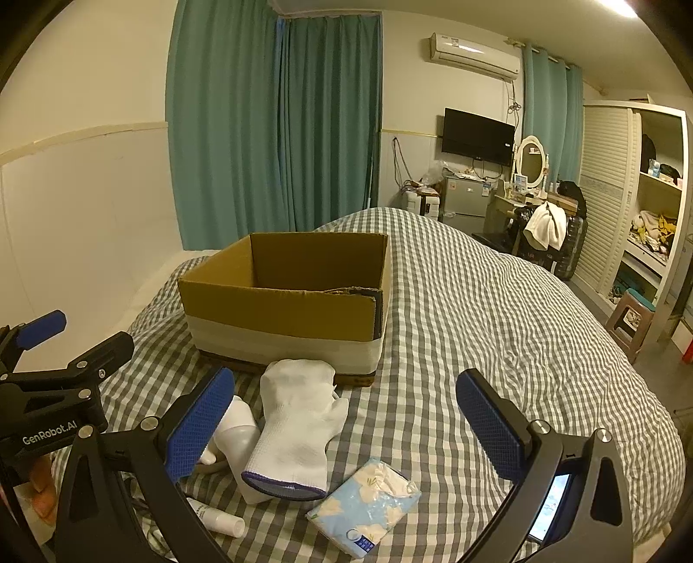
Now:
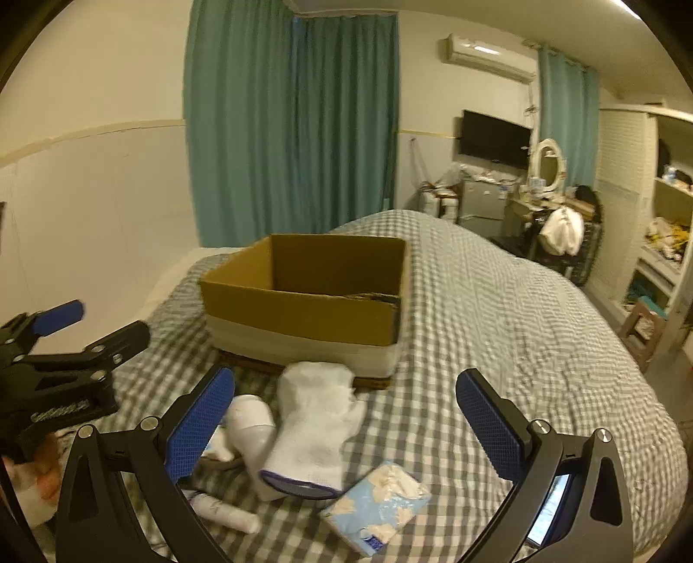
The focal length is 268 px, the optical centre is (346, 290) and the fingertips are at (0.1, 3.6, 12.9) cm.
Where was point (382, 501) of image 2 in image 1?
[370, 501]
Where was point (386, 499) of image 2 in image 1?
[375, 498]
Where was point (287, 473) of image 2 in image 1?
[270, 473]
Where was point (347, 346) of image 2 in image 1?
[328, 343]
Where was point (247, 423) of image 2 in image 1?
[230, 424]
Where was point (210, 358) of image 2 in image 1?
[193, 360]
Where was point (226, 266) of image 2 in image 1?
[205, 265]
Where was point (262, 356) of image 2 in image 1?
[243, 355]
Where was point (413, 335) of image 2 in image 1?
[396, 331]
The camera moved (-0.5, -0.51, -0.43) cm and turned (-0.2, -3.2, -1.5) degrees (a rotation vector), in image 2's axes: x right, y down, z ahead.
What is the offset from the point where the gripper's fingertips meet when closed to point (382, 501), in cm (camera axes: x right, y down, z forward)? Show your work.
Same point in image 1: (370, 501)
Lens distortion: too large to triangulate
Depth by eye ≈ 14.9 cm
Right of the camera ≈ 2.6 cm
Down from the camera ≈ 15.4 cm
From the fingertips = (right, down, depth) − fingertips = (2.6, 15.4, 14.9) − (0.1, 3.6, 12.9) = (2.5, 11.8, 2.0) cm
Between the fingers? no
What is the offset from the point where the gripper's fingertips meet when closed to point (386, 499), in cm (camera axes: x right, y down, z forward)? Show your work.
Same point in image 1: (375, 498)
Lens distortion: too large to triangulate
Depth by eye ≈ 15.1 cm
Right of the camera ≈ 3.0 cm
Down from the camera ≈ 15.4 cm
From the fingertips = (right, down, depth) − fingertips = (3.0, 15.4, 15.1) − (0.1, 3.6, 12.9) = (2.9, 11.8, 2.2) cm
Between the fingers? no
